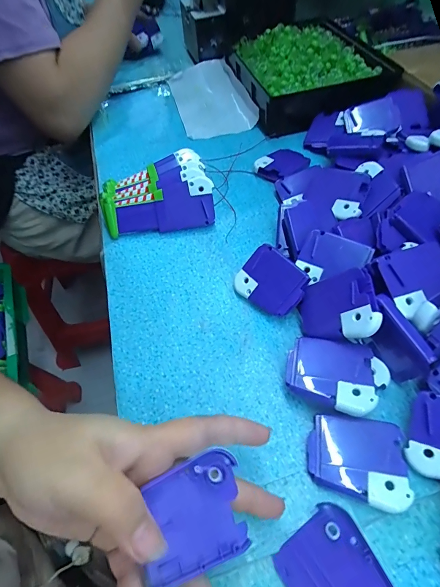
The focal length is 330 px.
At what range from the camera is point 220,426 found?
202 mm

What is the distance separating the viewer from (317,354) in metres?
0.258

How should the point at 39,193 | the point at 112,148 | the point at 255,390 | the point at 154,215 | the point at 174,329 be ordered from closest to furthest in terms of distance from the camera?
the point at 255,390 < the point at 174,329 < the point at 154,215 < the point at 112,148 < the point at 39,193

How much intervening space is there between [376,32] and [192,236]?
0.594 meters

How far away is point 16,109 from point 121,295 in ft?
1.197

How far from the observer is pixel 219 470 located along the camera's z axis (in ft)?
0.657

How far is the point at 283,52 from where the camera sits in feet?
1.700

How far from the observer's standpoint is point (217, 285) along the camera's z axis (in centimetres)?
33.0

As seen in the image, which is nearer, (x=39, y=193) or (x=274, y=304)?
(x=274, y=304)

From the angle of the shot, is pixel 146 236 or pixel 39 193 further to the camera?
pixel 39 193

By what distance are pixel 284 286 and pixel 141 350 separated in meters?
0.138

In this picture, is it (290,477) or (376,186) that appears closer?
(290,477)

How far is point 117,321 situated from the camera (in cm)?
31.5

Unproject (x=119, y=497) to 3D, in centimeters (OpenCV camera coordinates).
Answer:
(-4.5, 9.2, 15.3)

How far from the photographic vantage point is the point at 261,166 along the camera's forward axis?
406 mm

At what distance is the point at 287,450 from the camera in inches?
9.58

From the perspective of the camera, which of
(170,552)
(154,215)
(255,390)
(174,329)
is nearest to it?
(170,552)

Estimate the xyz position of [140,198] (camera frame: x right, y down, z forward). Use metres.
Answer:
(-0.087, -0.103, 0.359)

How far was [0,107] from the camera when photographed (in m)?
0.467

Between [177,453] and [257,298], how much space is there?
15.3cm

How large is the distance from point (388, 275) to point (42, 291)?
0.859 m

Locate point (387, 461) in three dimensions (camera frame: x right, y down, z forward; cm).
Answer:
(11.0, 11.0, 22.4)

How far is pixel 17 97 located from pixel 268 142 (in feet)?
1.156
